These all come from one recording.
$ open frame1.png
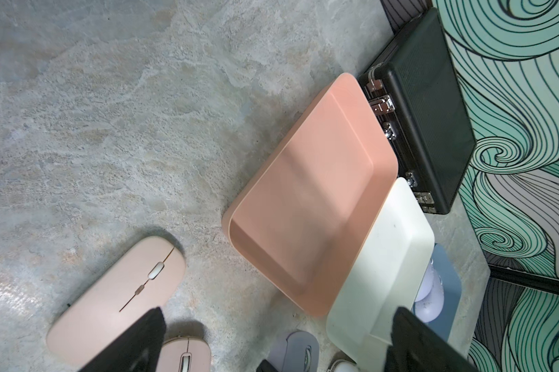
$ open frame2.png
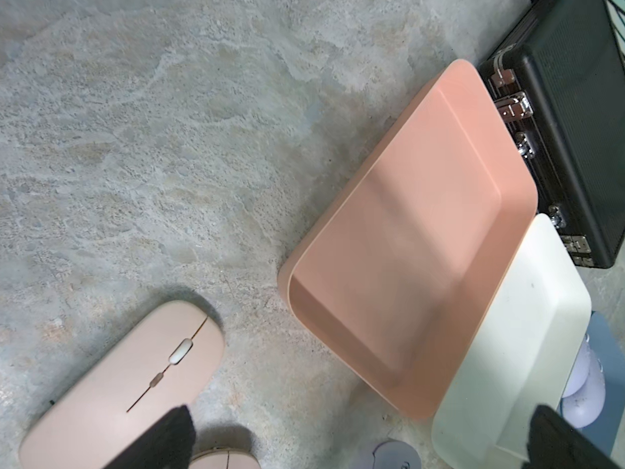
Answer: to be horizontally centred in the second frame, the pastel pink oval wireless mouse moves right.
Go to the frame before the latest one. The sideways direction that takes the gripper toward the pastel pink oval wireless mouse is left.
